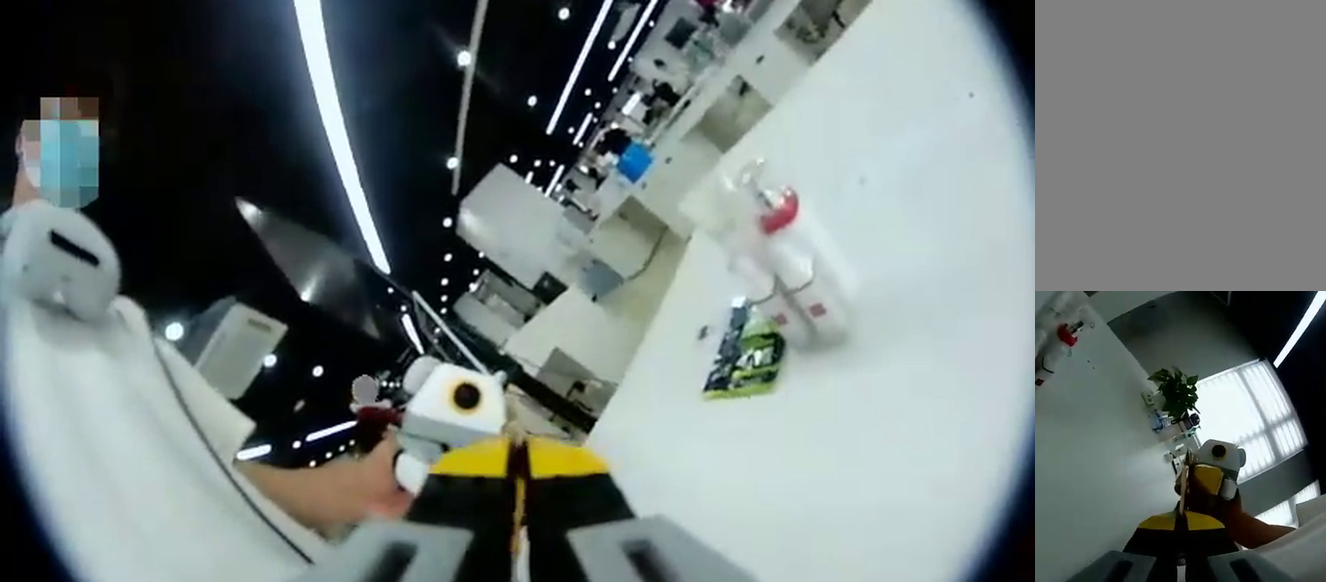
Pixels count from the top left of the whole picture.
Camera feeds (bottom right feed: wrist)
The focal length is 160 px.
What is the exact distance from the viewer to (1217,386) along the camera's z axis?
2495 mm

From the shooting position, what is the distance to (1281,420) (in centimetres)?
231.2

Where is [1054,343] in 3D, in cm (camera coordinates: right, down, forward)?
(-17.7, -13.1, 15.1)

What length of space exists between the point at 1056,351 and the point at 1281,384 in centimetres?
301.4

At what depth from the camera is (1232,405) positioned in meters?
2.44

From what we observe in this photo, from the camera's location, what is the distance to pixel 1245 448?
2.37 meters

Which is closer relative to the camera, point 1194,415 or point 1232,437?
point 1194,415

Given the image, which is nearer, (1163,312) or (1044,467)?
(1044,467)

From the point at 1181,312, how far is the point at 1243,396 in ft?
6.73

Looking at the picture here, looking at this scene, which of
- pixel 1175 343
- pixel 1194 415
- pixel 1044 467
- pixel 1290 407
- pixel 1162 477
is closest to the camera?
pixel 1044 467

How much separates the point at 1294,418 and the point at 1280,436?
44.8 cm

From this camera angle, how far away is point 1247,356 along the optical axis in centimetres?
241.5

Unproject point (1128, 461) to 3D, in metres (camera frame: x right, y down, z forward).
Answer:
(-0.160, 0.076, 0.488)

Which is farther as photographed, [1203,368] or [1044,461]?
[1203,368]

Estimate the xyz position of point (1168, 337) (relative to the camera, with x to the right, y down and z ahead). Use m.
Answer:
(-0.213, -1.793, 2.555)

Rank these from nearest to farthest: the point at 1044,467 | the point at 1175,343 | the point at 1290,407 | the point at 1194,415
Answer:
1. the point at 1044,467
2. the point at 1194,415
3. the point at 1290,407
4. the point at 1175,343

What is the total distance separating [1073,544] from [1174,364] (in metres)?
2.72

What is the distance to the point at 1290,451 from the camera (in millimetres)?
2256

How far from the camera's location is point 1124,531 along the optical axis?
0.30m

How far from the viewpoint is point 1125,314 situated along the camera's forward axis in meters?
2.67

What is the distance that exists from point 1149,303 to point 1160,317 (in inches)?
23.83

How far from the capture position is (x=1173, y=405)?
1019mm

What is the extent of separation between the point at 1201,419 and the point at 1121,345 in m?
1.73
